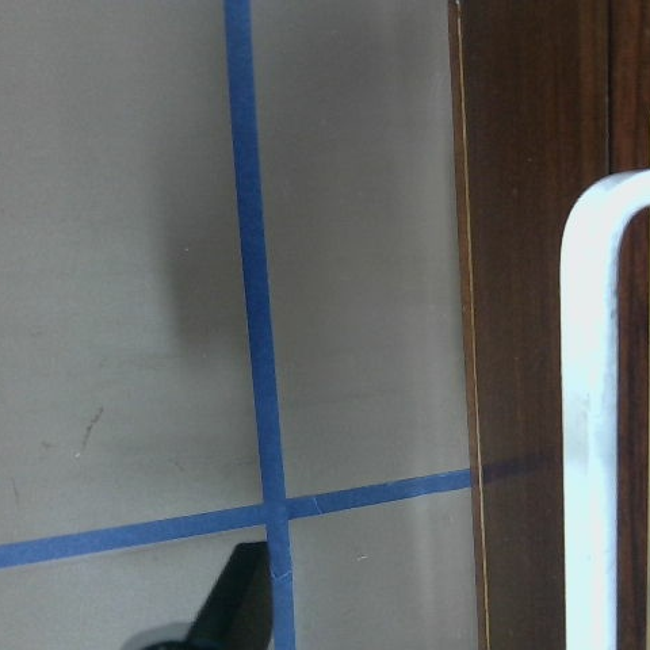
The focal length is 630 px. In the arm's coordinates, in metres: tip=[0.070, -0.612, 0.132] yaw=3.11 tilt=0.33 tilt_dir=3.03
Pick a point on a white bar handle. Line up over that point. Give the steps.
White bar handle: pixel (588, 408)
Spot straight below the gripper: (343, 416)
Error right in the picture ~ 0.023 m
Error up in the picture ~ 0.041 m
Picture right, in the arm's axes = (cos(yaw), sin(yaw)) = (cos(3.11), sin(3.11)) = (-1.000, 0.032)
Picture up, in the arm's axes = (-sin(yaw), cos(yaw)) = (-0.032, -1.000)
Move = error right * picture right + error up * picture up = 0.023 * (-1.000, 0.032) + 0.041 * (-0.032, -1.000) = (-0.024, -0.040) m
New position = tip + move = (0.070, -0.612) + (-0.024, -0.040) = (0.046, -0.652) m
Distance to move = sqrt((-0.024)**2 + (-0.040)**2) = 0.047 m
Lined up before the move (within 0.02 m)? 0.047 >= 0.02, so no
